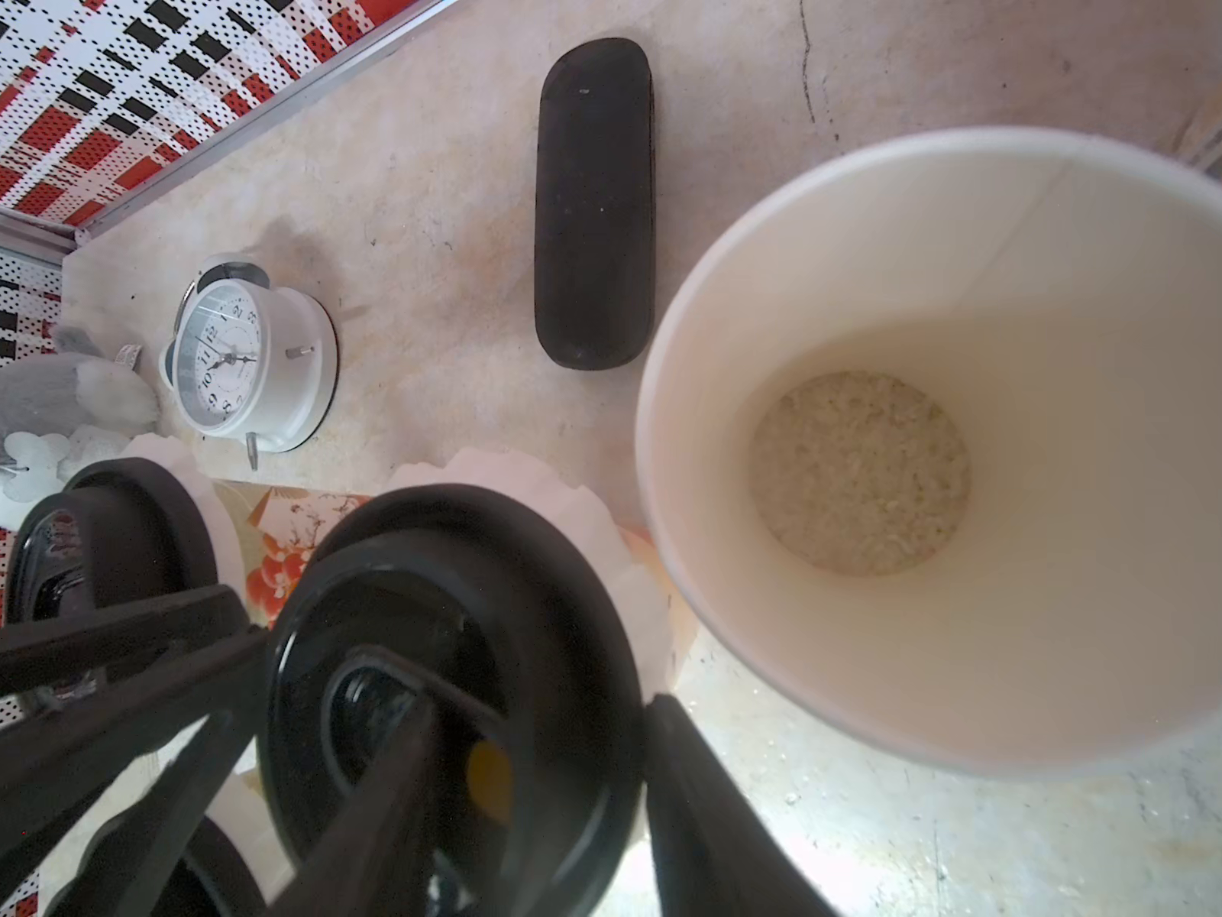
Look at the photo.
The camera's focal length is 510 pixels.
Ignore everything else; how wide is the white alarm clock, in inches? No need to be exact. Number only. 5
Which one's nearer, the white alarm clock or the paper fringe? paper fringe
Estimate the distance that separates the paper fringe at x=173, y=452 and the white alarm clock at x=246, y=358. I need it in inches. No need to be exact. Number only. 8
